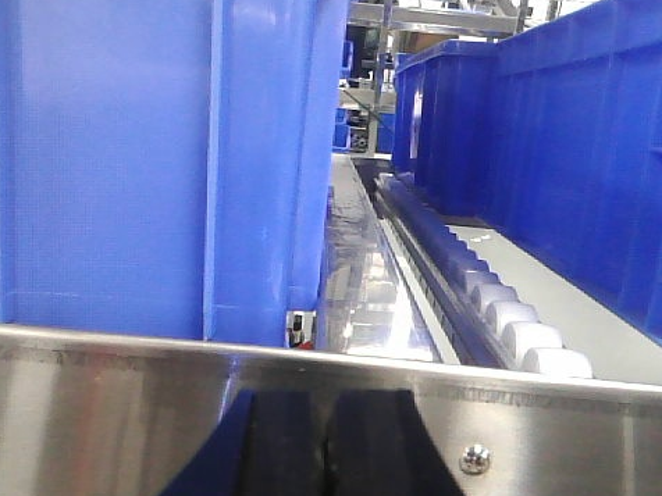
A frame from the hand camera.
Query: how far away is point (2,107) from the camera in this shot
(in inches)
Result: Around 8.1 in.
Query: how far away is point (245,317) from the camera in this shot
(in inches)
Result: Around 9.3 in.
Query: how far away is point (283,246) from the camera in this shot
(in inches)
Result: Around 9.2 in.
